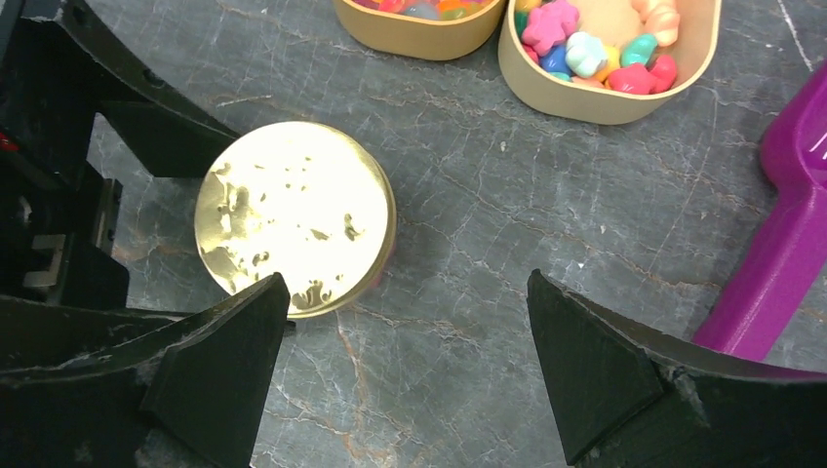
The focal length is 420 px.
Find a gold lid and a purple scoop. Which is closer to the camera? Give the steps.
Gold lid: pixel (296, 205), depth ≈ 17.3 cm
Purple scoop: pixel (762, 296), depth ≈ 19.7 cm
Compare the depths: 17.3 < 19.7
Answer: gold lid
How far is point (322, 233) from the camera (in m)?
0.170
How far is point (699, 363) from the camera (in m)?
0.072
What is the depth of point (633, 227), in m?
0.235
